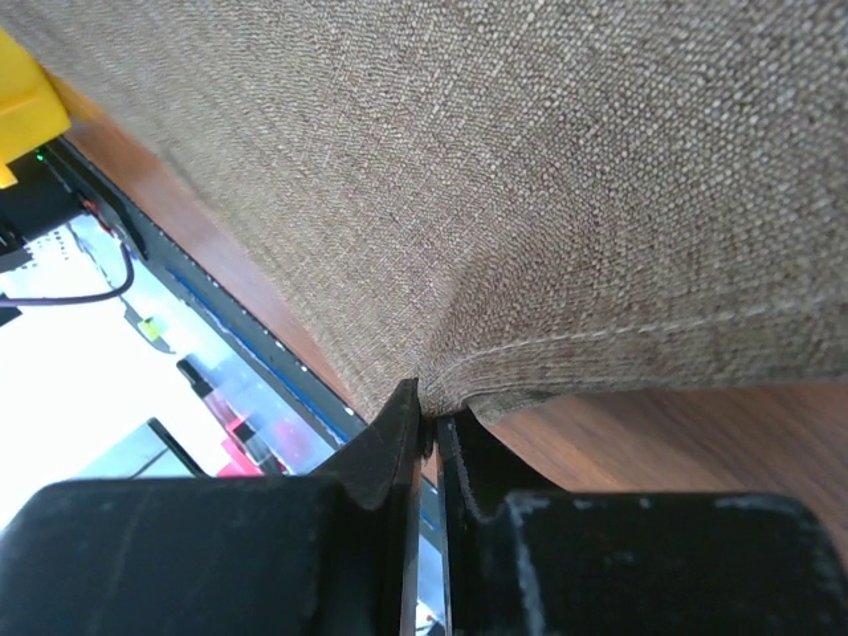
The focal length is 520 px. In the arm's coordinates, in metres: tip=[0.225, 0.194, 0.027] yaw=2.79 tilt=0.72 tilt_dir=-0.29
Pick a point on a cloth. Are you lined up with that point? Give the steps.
Cloth: at (508, 202)
Spot straight below the gripper: (451, 367)
Error right in the picture ≈ 0.009 m
Error up in the picture ≈ 0.064 m
Picture right, in the arm's axes = (cos(yaw), sin(yaw)) = (cos(2.79), sin(2.79)) = (-0.939, 0.344)
Picture up, in the arm's axes = (-sin(yaw), cos(yaw)) = (-0.344, -0.939)
Move = error right × picture right + error up × picture up = 0.009 × (-0.939, 0.344) + 0.064 × (-0.344, -0.939) = (-0.030, -0.057) m
New position = tip + move = (0.225, 0.194) + (-0.030, -0.057) = (0.195, 0.137) m
Distance to move = √((-0.030)² + (-0.057)²) = 0.064 m
Lined up (within 0.02 m)? 0.064 ≥ 0.02, so no
